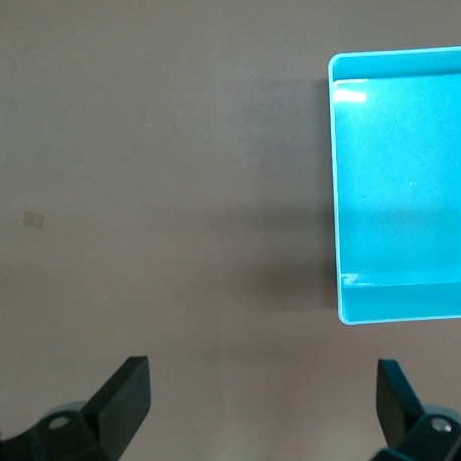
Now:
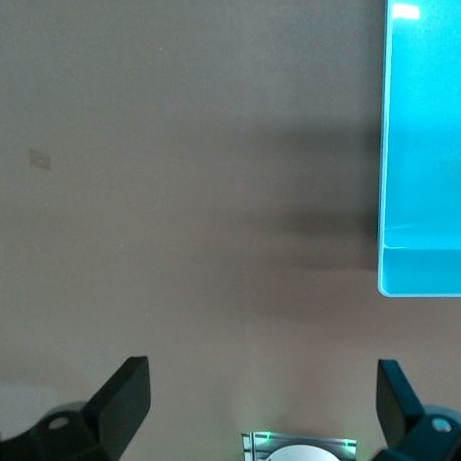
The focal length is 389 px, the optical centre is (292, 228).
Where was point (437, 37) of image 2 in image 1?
[371, 114]
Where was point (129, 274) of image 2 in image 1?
[111, 324]
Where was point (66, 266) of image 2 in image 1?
[49, 320]
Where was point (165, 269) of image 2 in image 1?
[146, 317]
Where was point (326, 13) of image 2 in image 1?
[284, 97]
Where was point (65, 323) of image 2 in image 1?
[42, 379]
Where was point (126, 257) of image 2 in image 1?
[109, 308]
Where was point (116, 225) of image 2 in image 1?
[101, 277]
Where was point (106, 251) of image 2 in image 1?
[90, 303]
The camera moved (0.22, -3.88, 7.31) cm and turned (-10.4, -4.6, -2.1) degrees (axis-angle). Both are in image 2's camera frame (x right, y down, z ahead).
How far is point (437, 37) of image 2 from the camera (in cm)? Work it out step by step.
Match in image 1: (371, 114)
Lens distortion: small
Without the rotation = (371, 114) rotated by (10.4, 4.6, 2.1) degrees = (417, 33)
Parallax in x = 417 - 437 = -20 px
Pixels from centre = 417 - 292 = 125 px
Depth = (focal length * move right - pixels from centre * move ahead) / parallax = (389 * 0.22 - 125 * 7.31) / (-20) = (85.58 - 913.75) / (-20) = -828.17 / (-20) = 41.4 cm
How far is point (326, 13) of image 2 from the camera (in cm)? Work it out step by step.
Match in image 1: (284, 97)
Lens distortion: small
Without the rotation = (284, 97) rotated by (10.4, 4.6, 2.1) degrees = (323, 12)
Parallax in x = 323 - 326 = -3 px, too small to triangulate
Depth ≈ 41.2 cm
